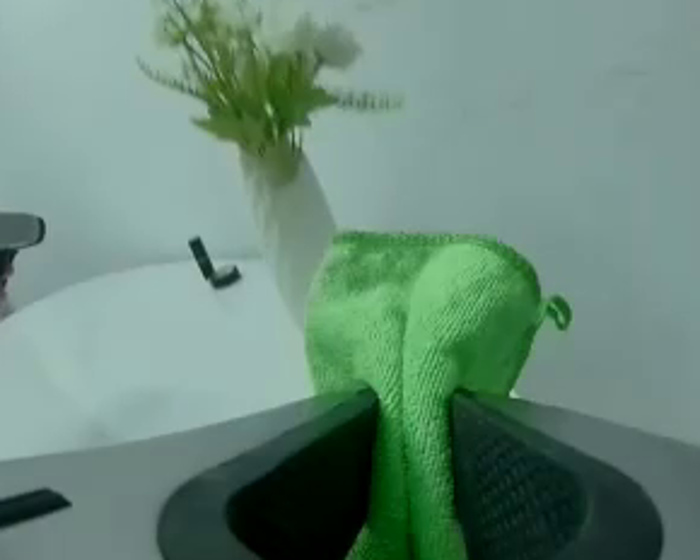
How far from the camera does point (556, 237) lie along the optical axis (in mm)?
394

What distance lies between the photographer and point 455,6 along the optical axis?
31.8cm

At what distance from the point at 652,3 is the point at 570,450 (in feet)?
1.40

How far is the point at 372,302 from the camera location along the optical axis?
0.412 feet

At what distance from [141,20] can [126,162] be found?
0.992 ft

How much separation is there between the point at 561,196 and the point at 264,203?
323 mm

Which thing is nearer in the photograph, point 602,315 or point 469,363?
point 469,363

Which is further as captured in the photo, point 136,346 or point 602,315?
point 136,346

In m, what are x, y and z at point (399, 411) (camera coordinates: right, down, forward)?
(0.014, 0.041, 0.111)

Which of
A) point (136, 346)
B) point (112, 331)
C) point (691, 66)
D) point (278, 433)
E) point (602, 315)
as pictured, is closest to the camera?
point (278, 433)

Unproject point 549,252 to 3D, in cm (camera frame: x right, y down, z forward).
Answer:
(24.4, -2.9, 40.7)

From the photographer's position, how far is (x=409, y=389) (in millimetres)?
111

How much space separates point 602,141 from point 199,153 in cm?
61.7

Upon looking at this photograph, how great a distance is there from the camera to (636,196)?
324 millimetres

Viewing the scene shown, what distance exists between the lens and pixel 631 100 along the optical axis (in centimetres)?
28.0

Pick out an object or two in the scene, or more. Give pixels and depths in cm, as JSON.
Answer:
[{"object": "fuzzy green cloth", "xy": [416, 329], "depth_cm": 11.6}]

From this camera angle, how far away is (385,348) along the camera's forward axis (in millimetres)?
118

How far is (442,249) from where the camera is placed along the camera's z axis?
0.12m
